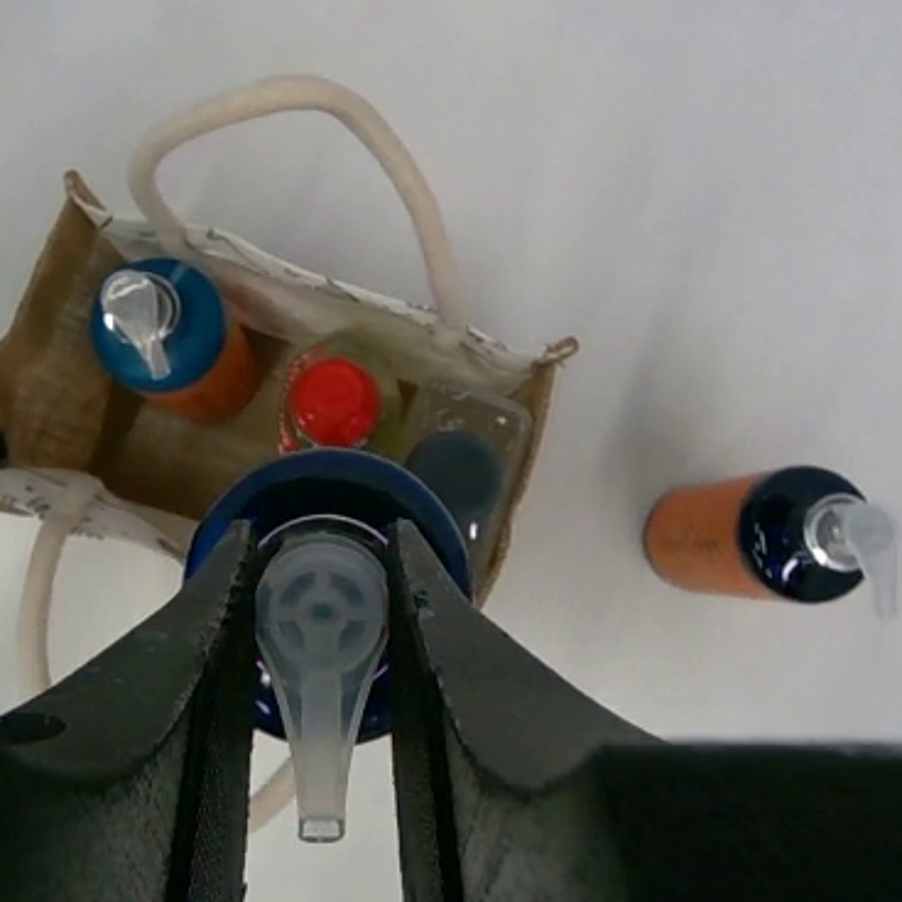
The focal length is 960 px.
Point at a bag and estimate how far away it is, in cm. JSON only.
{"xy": [160, 466], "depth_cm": 51.4}
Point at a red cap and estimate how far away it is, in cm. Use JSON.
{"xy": [334, 398], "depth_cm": 31.8}
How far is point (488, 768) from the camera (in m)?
0.061
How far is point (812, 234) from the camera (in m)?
0.540
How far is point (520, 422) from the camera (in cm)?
36.0
